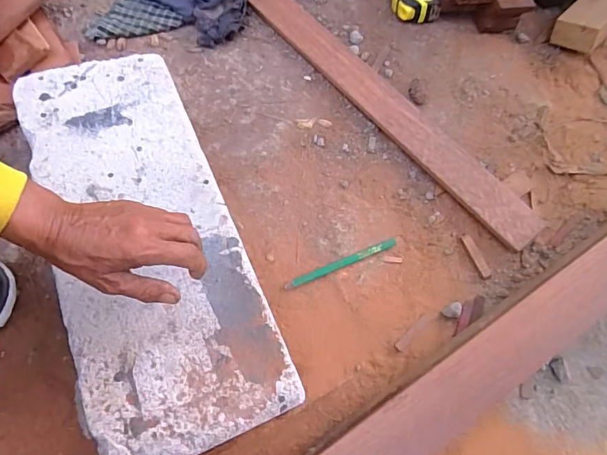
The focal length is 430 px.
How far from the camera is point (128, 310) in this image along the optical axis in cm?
43.5

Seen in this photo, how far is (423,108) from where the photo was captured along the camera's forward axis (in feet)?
2.282

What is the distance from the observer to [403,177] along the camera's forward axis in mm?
657

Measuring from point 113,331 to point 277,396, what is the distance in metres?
0.177

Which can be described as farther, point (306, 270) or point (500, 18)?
point (500, 18)

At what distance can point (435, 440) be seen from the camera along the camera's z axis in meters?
0.452

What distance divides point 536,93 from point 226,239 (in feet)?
1.943

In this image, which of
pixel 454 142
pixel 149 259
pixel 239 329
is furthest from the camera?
pixel 454 142

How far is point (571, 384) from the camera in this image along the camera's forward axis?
551 millimetres

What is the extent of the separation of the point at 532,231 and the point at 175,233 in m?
0.491

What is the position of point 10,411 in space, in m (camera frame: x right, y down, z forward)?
(-0.342, 0.214, 0.488)

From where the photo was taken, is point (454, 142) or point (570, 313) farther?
point (454, 142)

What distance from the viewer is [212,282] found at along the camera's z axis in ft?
1.489

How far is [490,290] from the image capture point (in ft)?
1.952

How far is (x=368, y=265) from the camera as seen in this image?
0.592m

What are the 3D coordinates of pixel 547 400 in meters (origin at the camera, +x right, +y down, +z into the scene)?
(0.298, 0.212, 0.541)

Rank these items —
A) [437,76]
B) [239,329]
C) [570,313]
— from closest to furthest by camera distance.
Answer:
[239,329] → [570,313] → [437,76]

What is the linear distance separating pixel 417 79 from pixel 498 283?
13.90 inches

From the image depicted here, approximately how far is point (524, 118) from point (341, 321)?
0.456 meters

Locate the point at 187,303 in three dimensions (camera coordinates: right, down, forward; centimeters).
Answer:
(-12.1, 7.9, 44.3)

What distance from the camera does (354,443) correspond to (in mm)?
443

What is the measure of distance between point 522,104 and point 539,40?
181 mm

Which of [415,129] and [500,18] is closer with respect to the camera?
[415,129]
